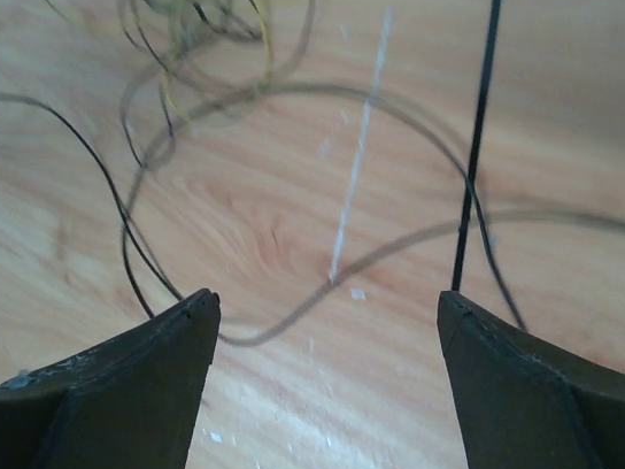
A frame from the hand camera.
How far back from the surface at 159,345 is the surface at 512,140 along the optical axis?

5.5 in

the camera and the surface at 166,210 less than 7 in apart?

no

Distance from the surface at 355,415 to the surface at 441,138?

7.0 in

Of the two, the surface at 441,138 and the surface at 17,348, which is closest to the camera?

the surface at 441,138

What depth would a depth sensor at the camera report for the surface at 355,415?

10.9 in

